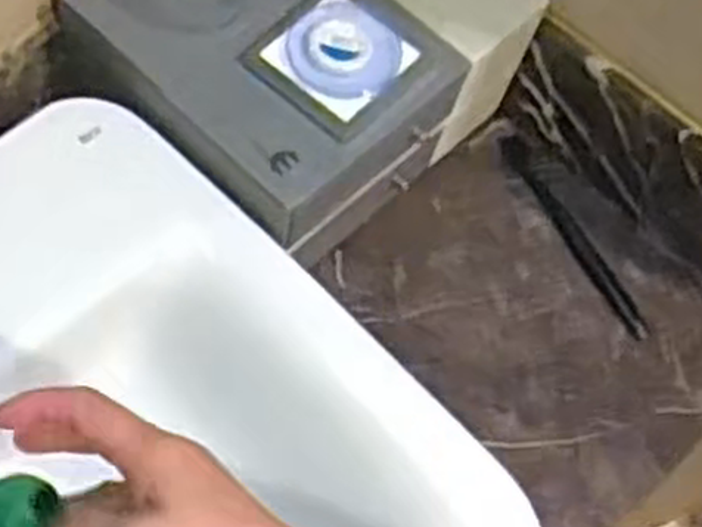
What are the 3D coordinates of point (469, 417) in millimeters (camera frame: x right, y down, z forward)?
(77, 106, 781)

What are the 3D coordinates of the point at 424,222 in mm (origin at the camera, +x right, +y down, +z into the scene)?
(50, -30, 867)

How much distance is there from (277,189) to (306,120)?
0.05 meters

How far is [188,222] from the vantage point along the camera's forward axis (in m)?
0.73

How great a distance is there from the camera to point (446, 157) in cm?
89.7

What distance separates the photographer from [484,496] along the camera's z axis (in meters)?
0.66

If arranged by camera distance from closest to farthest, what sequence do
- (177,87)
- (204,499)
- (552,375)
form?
1. (204,499)
2. (177,87)
3. (552,375)

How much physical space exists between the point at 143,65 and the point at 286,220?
0.14 metres

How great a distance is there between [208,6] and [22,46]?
0.14 metres

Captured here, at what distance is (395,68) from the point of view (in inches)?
29.53

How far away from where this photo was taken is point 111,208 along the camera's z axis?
28.55 inches

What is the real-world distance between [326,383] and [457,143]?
0.29 metres

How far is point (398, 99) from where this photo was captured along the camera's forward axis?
0.75m

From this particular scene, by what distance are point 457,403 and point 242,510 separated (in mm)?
392

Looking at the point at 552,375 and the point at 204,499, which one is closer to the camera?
the point at 204,499

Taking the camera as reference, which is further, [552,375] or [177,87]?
[552,375]

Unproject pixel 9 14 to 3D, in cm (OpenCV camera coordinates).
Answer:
(-23.4, -17.1, 73.6)

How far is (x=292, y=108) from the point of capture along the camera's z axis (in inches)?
28.57

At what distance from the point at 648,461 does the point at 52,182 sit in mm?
450

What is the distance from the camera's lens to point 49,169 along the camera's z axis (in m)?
0.72

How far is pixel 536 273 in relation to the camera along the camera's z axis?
0.86m

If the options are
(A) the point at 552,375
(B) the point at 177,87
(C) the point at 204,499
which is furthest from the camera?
(A) the point at 552,375
